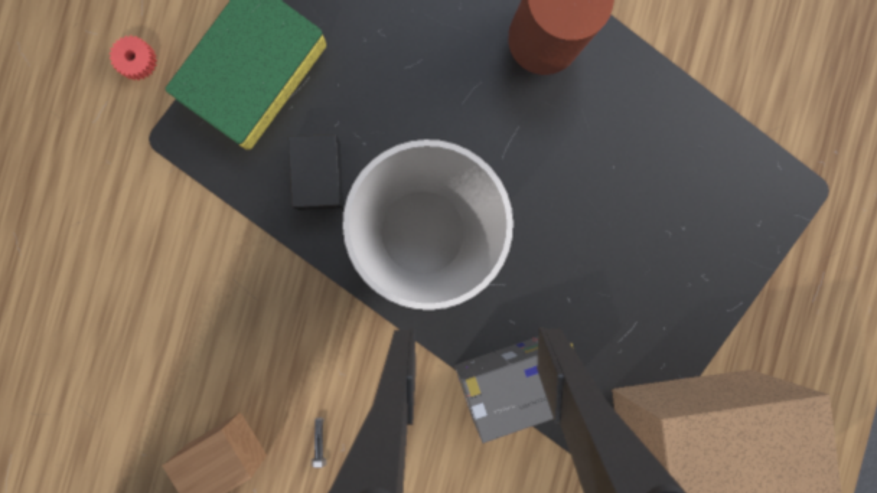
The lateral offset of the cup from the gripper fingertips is 0.5 inches left.
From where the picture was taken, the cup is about 16.5 inches away.
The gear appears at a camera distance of 15.9 inches.
